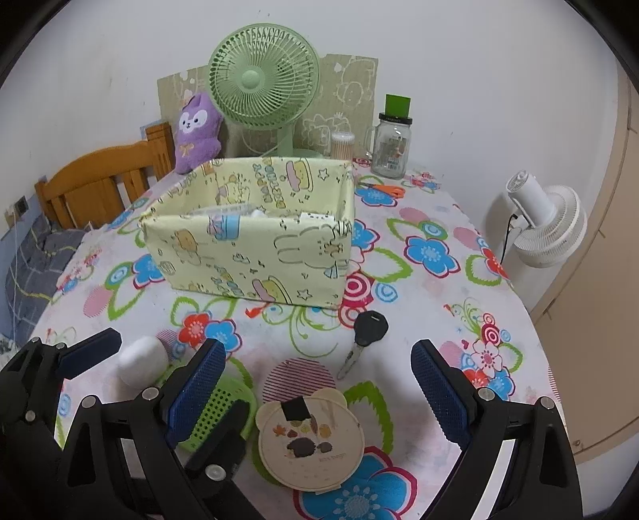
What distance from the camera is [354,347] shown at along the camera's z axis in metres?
0.207

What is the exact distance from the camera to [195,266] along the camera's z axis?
0.213 m

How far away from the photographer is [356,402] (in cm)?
17.2

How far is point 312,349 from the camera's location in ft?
0.680

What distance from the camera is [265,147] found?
23.04 inches

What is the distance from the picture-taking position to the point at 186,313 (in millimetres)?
229

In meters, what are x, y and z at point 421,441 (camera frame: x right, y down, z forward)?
(0.080, 0.128, 0.144)

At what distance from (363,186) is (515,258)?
33.76 inches

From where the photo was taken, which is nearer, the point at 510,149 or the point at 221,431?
the point at 221,431

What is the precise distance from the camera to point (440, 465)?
0.127 metres

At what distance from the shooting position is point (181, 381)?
74mm

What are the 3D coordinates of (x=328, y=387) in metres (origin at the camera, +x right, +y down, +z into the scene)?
(0.009, 0.090, 0.182)

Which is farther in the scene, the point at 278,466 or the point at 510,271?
the point at 510,271

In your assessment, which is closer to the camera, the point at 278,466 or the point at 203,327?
the point at 278,466

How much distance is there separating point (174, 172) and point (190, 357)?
58.3 cm

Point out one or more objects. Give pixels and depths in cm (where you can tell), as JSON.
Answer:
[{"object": "green desk fan", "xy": [264, 83], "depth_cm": 30.9}, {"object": "glass jar", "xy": [391, 147]}, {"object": "purple plush", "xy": [198, 131], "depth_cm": 46.7}, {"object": "wooden chair", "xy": [100, 179]}, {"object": "yellow cartoon-print box", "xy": [248, 255], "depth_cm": 19.4}, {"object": "toothpick tub", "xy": [342, 143], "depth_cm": 50.6}]

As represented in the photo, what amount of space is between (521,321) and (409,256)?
174mm

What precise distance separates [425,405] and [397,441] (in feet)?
0.129
